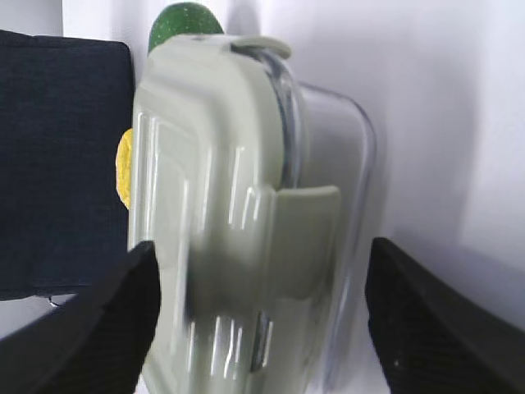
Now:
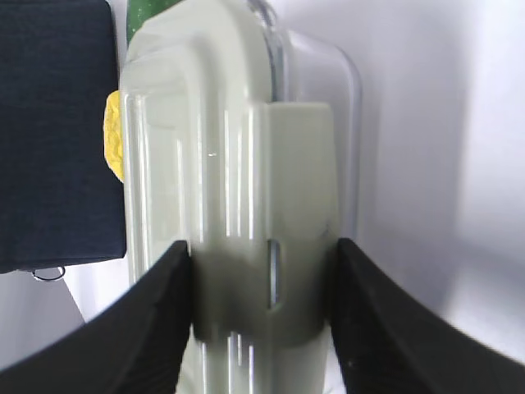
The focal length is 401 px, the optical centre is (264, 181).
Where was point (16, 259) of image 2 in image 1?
[33, 285]
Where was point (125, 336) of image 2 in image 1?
on the gripper
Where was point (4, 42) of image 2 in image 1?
[31, 83]
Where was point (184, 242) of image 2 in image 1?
moved
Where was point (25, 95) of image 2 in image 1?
[48, 131]
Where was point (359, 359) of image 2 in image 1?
on the gripper
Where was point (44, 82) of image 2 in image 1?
[66, 119]
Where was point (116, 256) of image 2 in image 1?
hidden
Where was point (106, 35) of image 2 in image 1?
[124, 76]
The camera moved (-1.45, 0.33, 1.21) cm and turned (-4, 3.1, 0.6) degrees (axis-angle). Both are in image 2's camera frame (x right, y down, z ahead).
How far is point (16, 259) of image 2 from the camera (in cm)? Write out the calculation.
In image 1: (33, 285)
Lens distortion: small
Corrected for the turn = (33, 285) rotated by (4, -3.1, -0.6) degrees = (8, 261)
Parallax in x = 8 - 16 = -8 px, too small to triangulate
Depth by eye ≈ 33.3 cm
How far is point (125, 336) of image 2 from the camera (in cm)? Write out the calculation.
In image 1: it moves with the camera, so can't triangulate
Depth by eye ≈ 7.1 cm
